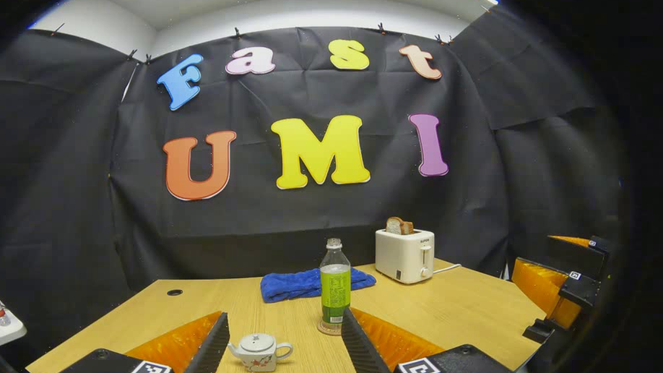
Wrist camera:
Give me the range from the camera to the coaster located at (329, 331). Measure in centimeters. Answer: The coaster located at (329, 331) sits about 36.5 cm away.
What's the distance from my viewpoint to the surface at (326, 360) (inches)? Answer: Looks like 10.7 in.
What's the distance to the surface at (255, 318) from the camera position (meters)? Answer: 0.418 m or so.
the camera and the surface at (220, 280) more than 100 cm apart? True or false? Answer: False.
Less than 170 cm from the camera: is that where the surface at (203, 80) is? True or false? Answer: True.
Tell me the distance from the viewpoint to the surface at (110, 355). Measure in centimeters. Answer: Roughly 3.3 cm.
